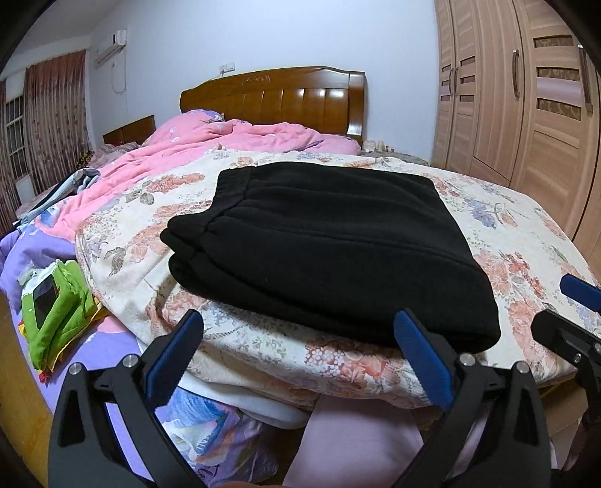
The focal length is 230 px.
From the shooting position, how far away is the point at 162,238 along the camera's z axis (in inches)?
7.19

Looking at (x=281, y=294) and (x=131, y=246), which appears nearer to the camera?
(x=281, y=294)

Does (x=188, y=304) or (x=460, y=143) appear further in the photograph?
(x=460, y=143)

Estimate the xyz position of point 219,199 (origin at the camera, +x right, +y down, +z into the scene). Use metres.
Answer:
(-0.090, -0.052, 0.238)

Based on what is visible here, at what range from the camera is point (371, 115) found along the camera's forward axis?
5.176 ft

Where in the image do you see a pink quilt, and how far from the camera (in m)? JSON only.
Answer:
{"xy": [225, 138], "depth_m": 1.163}

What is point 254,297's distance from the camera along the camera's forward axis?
0.158 metres

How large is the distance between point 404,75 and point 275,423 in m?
2.060

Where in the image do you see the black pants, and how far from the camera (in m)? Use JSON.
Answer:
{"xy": [322, 244], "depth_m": 0.157}

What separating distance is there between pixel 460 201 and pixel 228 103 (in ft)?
6.546

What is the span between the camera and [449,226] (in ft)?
0.680

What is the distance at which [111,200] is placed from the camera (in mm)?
359

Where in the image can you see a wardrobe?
[526,94]

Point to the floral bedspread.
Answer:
(506, 225)

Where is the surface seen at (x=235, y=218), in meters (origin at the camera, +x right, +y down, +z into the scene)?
(-0.054, -0.024, 0.186)

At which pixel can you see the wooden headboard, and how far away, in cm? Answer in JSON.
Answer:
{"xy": [274, 98], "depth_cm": 157.2}

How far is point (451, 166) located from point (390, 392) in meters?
1.492

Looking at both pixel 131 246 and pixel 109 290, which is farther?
pixel 131 246

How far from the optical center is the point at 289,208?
223 mm

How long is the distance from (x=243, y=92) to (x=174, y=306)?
6.606ft

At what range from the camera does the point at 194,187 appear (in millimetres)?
447

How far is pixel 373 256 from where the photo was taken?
149 mm
